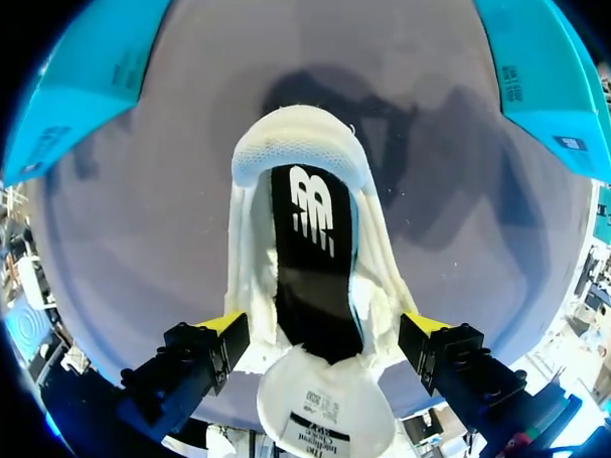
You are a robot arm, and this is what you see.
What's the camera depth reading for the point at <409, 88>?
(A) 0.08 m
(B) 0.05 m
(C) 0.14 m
C
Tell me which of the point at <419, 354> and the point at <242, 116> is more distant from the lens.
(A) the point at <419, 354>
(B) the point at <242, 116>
B
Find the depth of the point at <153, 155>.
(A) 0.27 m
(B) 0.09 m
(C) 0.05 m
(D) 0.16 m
D
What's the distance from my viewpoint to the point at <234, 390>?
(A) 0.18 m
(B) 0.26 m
B
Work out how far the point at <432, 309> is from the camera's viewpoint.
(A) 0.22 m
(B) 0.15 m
A
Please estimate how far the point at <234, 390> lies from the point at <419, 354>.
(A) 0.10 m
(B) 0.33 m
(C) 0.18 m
B
